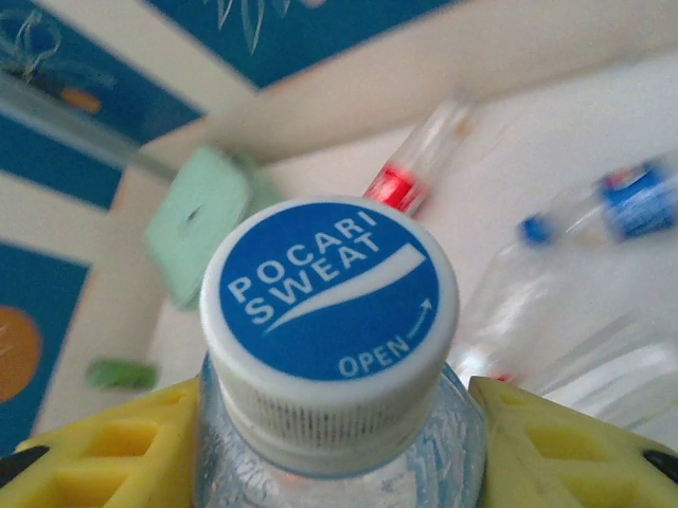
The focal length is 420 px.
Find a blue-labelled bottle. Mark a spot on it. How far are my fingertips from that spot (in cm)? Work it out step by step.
Where the fingertips would meet: at (342, 402), depth ~ 9.4 cm
Blue-labelled bottle: at (335, 404), depth ~ 5.3 cm
Forward = object depth - fingertip depth = 5.3 - 9.4 = -4.1 cm
Right of the fingertips ~ -0.2 cm
Down from the fingertips ~ -1.5 cm
Total distance = sqrt(forward**2 + right**2 + down**2) = sqrt((-4.1)**2 + (-0.2)**2 + (-1.5)**2) = 4.4 cm
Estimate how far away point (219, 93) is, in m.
0.615
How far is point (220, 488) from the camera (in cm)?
6.8
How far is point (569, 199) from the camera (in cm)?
35.6
